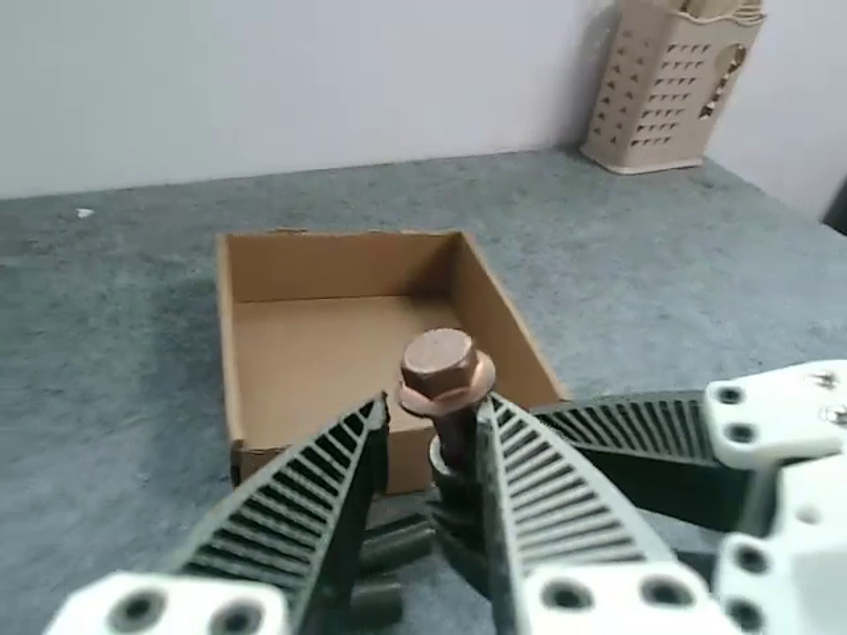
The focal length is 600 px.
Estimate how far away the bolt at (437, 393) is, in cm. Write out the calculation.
Physical span ≈ 1.6 cm
Edges: (399, 384), (476, 404)
Span in the image = sqrt((476 - 399)^2 + (404 - 384)^2) = 80 px
Distance = focal length * physical span / span in the image = 600 * 1.6 / 80 = 12.0 cm
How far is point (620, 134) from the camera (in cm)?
64.2
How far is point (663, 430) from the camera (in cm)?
14.1
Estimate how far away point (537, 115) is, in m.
0.633
